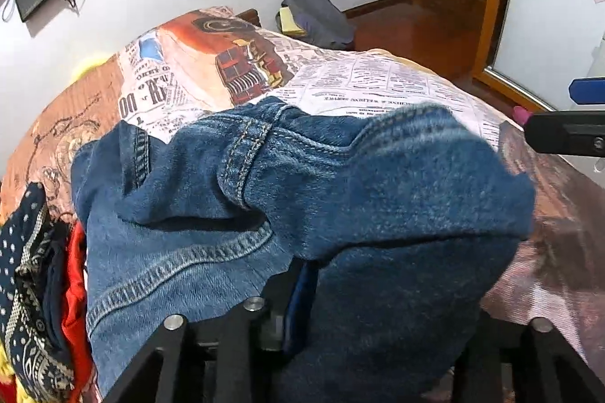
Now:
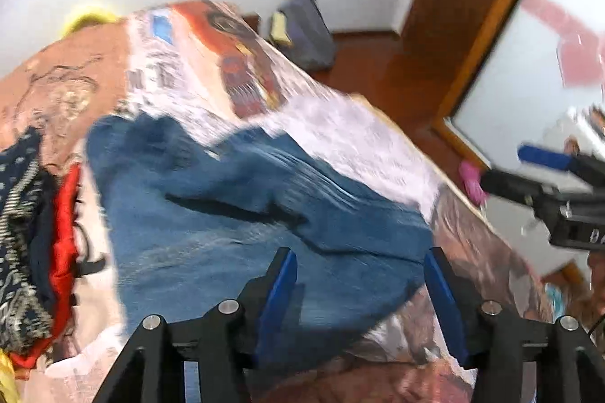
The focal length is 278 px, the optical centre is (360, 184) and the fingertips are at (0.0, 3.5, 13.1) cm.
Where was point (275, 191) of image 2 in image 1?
[217, 178]
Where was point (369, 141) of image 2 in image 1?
[398, 90]
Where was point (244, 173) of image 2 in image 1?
[175, 163]
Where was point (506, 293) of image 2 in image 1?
out of view
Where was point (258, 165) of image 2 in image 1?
[184, 145]
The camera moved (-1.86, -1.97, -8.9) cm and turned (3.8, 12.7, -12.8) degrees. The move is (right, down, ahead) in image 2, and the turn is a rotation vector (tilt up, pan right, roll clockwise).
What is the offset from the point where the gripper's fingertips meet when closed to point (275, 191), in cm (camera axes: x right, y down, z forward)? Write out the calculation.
Same point in image 1: (217, 178)
Lens distortion: large, but it has little effect on this depth
Corrected for the turn = (217, 178) rotated by (-3.8, -12.7, 12.8) degrees = (132, 153)
Parallax in x = 132 − 275 = -143 px
Pixels from centre = 132 − 360 = -228 px
Depth = (focal length × move right − pixels from centre × move ahead) ÷ parallax = (278 × (-1.86) − (-228) × (-8.9)) ÷ (-143) = (-517.08 − 2029.2) ÷ (-143) = -2546.28 ÷ (-143) = 17.8 cm
Right of the camera ≈ -5.6 cm
Down from the camera ≈ 0.5 cm
Offset = (right, down, depth) − fingertips = (-5.6, 0.5, 17.8) − (0.0, 3.5, 13.1) = (-5.6, -3.0, 4.7) cm
If I closed now, would that point be between the fingertips? no
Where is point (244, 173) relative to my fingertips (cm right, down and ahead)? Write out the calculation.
Same point in image 1: (175, 163)
Lens distortion: too large to triangulate
Estimated depth ≈ 17.8 cm
Right of the camera ≈ -8.0 cm
Down from the camera ≈ -0.8 cm
Offset = (right, down, depth) − fingertips = (-8.0, -0.8, 17.8) − (0.0, 3.5, 13.1) = (-8.0, -4.3, 4.7) cm
If I closed now, would that point be between the fingertips? no
